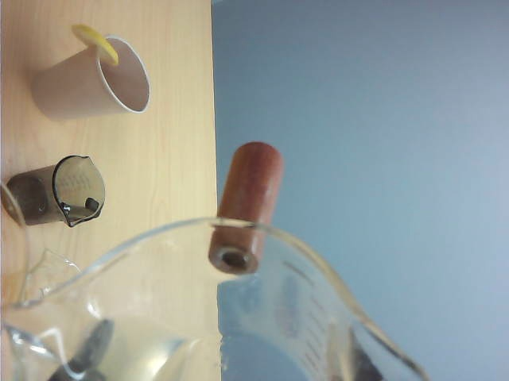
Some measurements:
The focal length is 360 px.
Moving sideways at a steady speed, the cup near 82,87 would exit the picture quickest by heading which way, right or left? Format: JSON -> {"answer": "left"}
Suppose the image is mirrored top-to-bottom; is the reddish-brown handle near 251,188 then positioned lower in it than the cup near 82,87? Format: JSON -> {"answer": "no"}
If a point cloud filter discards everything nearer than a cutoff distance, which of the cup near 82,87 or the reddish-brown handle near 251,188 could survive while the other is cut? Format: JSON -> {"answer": "the cup"}
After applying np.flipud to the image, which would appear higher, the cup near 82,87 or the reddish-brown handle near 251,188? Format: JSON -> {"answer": "the reddish-brown handle"}
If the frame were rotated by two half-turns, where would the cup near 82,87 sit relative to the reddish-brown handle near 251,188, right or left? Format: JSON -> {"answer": "left"}
